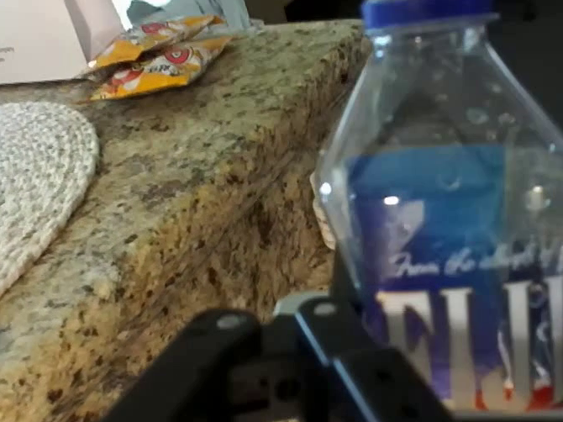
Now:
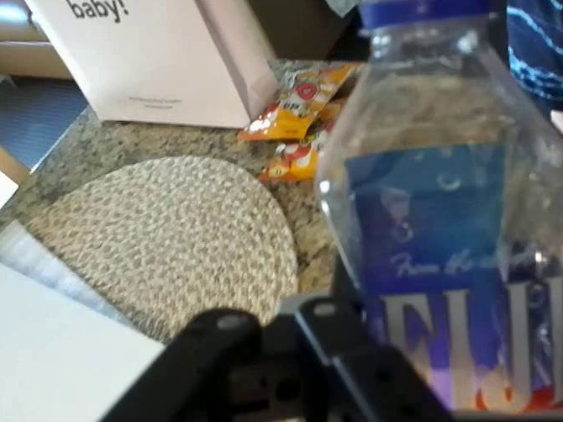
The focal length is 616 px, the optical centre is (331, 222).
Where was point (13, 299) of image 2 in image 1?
out of view
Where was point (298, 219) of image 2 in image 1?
[113, 138]
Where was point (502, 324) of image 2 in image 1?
moved
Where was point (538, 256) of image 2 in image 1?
moved
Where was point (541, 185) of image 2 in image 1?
moved
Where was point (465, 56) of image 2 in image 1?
moved
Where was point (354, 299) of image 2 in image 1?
on the gripper
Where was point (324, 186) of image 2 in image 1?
moved
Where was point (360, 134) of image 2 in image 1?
moved
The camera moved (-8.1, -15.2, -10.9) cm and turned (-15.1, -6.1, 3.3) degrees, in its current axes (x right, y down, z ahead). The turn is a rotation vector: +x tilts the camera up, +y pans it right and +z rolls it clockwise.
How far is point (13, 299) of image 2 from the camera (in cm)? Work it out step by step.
Match in image 1: out of view, so can't triangulate
Depth ≈ 54.6 cm
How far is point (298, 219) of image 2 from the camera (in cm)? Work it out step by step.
Match in image 1: (113, 138)
Lens distortion: small
Without the rotation = (113, 138) rotated by (15.1, 6.1, -3.3) degrees = (163, -20)
Disparity in y = -20 - 219 = -239 px
Pixels from centre = -20 - 222 = -242 px
Depth = (focal length * move down - pixels from centre * move ahead) / disparity = (616 * (-15.2) - (-242) * (-10.9)) / (-239) = (-9363.2 - 2637.8) / (-239) = -12001 / (-239) = 50.2 cm
